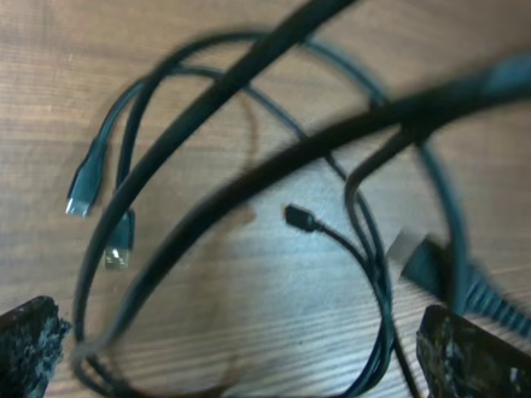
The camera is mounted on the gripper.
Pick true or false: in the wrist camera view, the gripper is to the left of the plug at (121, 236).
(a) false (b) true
(a)
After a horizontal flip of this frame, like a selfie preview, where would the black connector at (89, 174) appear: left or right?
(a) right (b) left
(a)
